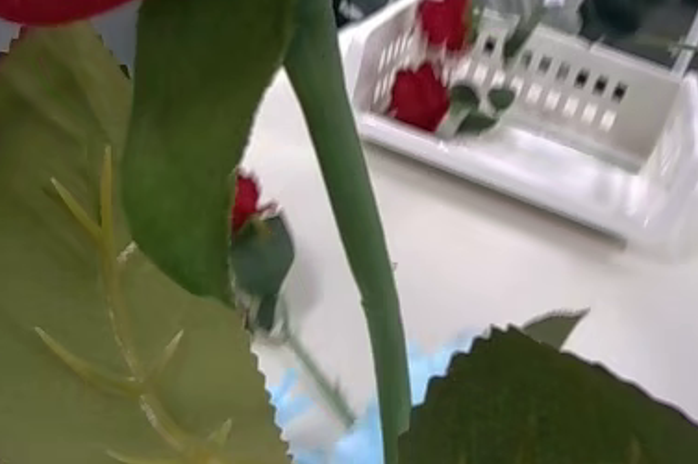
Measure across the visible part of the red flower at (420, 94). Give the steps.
Actual span ≈ 6.2 cm
Edges: (394, 88), (449, 102)
Apparent span = √((449 − 394)² + (102 − 88)²) = 57 px
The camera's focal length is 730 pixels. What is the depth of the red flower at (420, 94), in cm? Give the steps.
Depth = focal length × actual span / apparent span = 730 × 6.2 / 57 = 79.4 cm
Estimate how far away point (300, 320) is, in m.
0.528
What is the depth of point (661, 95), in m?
0.894
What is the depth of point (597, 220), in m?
0.708
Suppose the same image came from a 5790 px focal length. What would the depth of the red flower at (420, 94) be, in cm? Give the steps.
Depth = focal length × actual span / apparent span = 5790 × 6.2 / 57 = 629.8 cm
